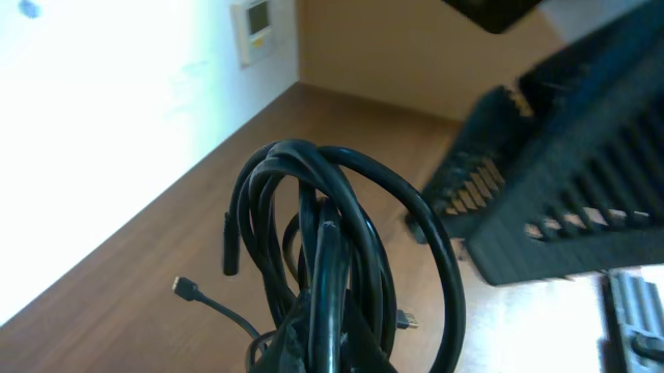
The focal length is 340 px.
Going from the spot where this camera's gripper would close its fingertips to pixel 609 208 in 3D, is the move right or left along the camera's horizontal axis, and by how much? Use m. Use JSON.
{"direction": "right", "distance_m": 0.070}

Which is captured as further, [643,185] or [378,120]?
[378,120]

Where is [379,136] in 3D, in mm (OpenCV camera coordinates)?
(109, -119, 788)

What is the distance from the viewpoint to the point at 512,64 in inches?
28.14

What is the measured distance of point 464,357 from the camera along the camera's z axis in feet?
1.403

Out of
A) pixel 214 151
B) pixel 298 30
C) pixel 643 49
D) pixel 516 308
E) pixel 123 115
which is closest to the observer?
pixel 643 49

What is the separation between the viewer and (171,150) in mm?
625

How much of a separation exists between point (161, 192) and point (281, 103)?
39.7cm

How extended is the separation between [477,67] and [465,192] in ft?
2.327

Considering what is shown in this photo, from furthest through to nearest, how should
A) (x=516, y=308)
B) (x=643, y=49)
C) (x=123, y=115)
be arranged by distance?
(x=123, y=115), (x=516, y=308), (x=643, y=49)

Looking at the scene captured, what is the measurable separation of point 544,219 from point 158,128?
62.4 centimetres

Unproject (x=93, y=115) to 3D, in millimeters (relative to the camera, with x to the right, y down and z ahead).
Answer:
(-339, -102, 474)

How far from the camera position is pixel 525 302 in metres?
0.486

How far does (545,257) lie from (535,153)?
0.086 ft

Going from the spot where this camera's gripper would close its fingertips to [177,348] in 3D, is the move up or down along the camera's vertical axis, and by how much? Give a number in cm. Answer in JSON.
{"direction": "down", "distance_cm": 17.4}

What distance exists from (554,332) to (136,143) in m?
0.689

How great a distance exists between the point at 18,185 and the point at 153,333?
250mm

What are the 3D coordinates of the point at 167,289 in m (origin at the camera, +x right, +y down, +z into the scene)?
(-0.242, 0.150, 0.491)

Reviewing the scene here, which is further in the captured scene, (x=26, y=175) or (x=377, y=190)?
(x=377, y=190)

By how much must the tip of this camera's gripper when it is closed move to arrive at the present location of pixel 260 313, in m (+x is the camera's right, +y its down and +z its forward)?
(-0.099, 0.142, 0.372)

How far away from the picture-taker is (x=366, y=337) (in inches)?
2.60

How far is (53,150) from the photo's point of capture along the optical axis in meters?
0.440

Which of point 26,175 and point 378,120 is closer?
point 26,175

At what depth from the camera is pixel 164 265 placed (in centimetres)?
52.0

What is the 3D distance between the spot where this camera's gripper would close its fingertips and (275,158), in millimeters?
49

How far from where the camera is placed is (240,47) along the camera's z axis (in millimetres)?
703

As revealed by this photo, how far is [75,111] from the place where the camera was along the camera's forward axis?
1.475 ft
